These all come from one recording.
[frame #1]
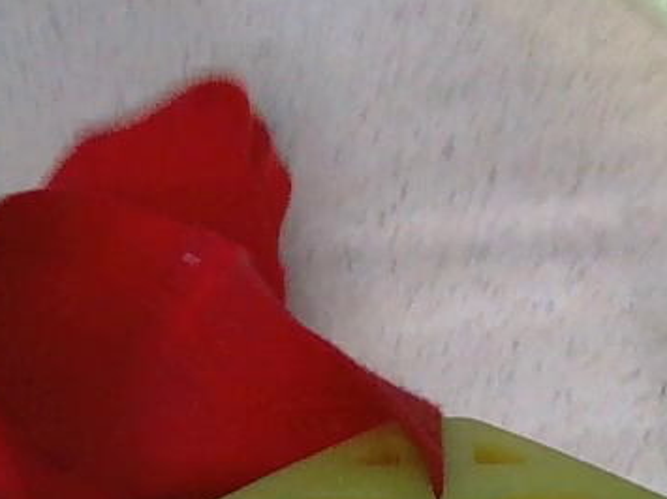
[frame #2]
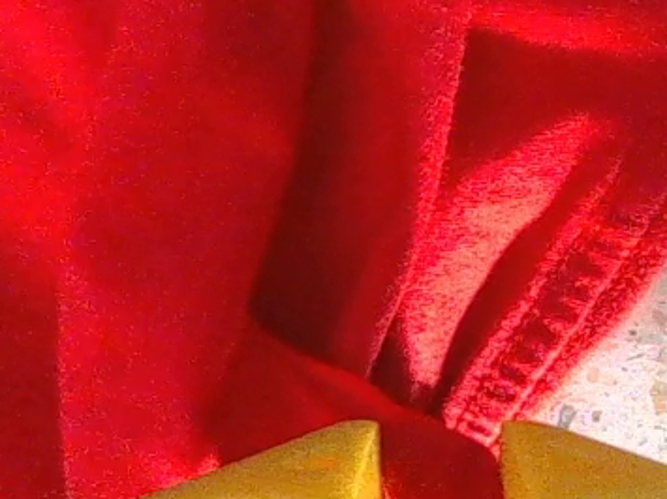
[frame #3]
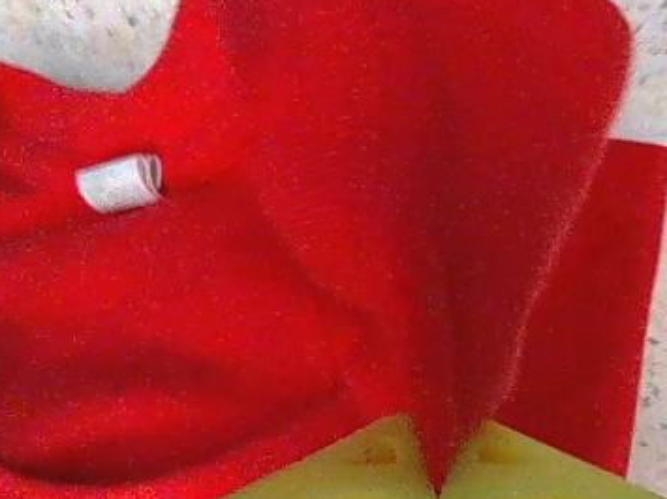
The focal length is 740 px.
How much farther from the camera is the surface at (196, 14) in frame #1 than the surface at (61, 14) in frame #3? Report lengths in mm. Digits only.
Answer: 118
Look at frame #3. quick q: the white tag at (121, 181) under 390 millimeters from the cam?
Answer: yes
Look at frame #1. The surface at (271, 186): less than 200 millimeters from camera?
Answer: no
